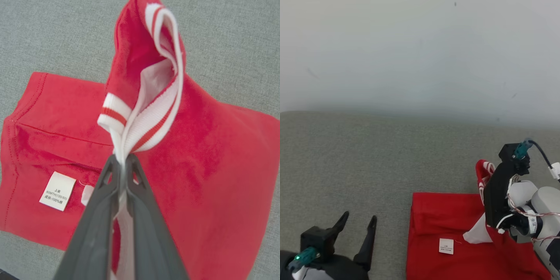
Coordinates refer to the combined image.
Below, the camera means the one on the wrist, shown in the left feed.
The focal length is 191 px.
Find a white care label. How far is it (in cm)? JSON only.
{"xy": [57, 191], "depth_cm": 18.1}
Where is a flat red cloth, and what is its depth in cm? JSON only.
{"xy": [222, 163], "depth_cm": 16.3}
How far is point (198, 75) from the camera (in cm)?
18.4
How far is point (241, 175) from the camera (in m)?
0.161
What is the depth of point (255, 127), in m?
0.166
